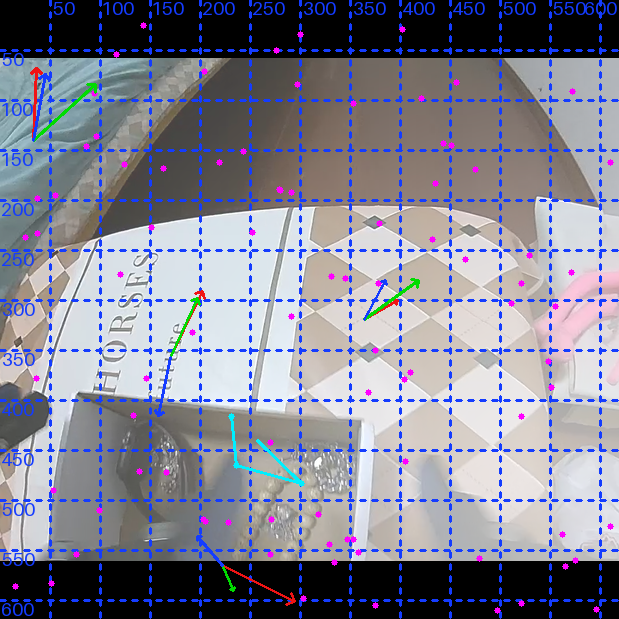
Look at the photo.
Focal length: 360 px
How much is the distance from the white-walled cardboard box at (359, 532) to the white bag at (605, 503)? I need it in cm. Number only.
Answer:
56.2
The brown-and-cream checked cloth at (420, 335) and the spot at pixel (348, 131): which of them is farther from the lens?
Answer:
spot at pixel (348, 131)
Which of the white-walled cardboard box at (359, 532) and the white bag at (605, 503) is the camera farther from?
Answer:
white bag
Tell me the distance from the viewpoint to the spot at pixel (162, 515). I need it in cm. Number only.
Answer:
19.8
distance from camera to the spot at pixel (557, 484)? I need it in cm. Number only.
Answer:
45.8
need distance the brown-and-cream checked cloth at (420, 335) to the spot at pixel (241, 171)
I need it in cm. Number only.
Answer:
99.3
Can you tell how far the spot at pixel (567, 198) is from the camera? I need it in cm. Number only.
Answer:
87.3
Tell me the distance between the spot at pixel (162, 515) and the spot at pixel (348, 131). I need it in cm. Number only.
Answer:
119.8
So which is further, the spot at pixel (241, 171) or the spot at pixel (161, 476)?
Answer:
spot at pixel (241, 171)
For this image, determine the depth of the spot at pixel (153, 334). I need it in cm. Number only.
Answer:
27.3
